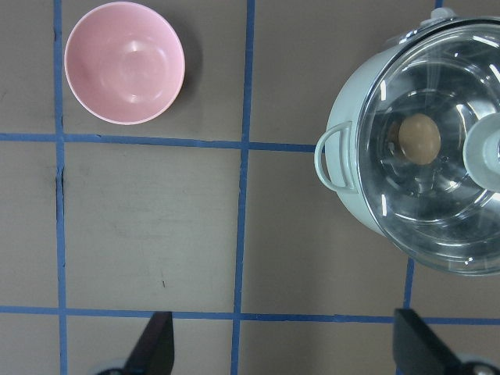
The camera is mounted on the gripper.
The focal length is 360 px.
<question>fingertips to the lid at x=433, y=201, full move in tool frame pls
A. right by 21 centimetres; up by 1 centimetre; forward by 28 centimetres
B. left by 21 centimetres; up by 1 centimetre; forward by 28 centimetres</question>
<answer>A.</answer>
